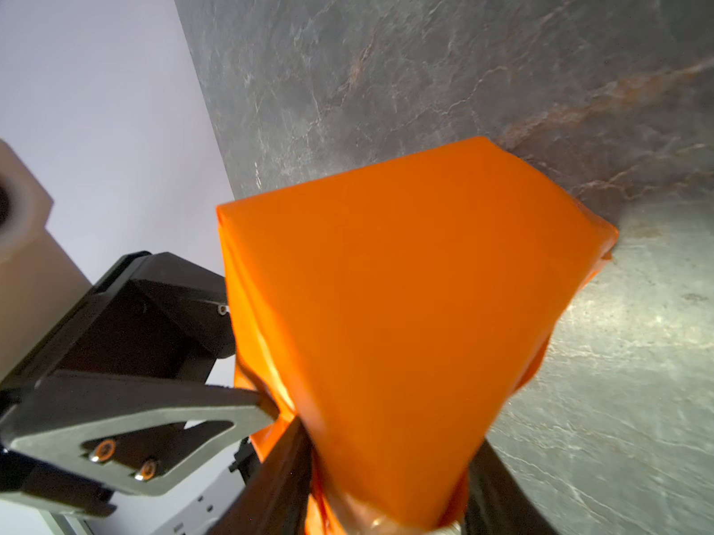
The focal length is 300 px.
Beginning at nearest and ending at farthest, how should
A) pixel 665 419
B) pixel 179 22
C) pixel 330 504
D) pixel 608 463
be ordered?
1. pixel 330 504
2. pixel 665 419
3. pixel 608 463
4. pixel 179 22

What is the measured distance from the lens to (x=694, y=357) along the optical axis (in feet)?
0.358

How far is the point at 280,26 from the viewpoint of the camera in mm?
265

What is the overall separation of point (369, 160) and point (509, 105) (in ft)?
0.375

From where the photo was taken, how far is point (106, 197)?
1.653 ft

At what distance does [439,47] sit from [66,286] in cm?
20.9

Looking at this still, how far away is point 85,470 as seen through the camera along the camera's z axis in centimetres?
12.6

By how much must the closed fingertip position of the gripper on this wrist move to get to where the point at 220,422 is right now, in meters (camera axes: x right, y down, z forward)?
(-0.063, 0.013, 0.036)

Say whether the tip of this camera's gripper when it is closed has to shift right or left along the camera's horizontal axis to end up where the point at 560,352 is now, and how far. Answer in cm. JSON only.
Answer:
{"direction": "right", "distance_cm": 10.3}

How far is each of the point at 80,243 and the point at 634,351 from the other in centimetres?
66.6

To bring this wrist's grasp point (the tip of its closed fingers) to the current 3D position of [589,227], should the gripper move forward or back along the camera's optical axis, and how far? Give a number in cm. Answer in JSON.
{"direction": "forward", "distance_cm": 2.1}

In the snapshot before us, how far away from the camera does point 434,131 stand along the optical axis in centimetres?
17.2

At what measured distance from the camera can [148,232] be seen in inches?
21.16

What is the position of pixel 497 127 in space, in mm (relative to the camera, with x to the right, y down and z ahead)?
(70, -65, 142)

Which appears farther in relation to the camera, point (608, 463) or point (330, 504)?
point (608, 463)

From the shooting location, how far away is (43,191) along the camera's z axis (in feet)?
0.386

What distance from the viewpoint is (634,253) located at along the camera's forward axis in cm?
11.4

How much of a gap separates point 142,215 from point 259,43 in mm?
365

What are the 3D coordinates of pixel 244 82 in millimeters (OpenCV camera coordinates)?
(-133, -208, 367)

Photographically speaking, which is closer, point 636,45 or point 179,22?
point 636,45

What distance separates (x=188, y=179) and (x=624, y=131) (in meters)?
0.601

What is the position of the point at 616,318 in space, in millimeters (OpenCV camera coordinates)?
(118, 22, 127)

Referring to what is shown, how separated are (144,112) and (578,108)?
604 mm

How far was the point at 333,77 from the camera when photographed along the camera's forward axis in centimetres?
23.1

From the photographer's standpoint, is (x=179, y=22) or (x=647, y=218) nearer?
(x=647, y=218)

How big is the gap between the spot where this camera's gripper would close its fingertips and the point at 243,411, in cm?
5.3

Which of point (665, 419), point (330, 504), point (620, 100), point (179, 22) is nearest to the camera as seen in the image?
point (330, 504)
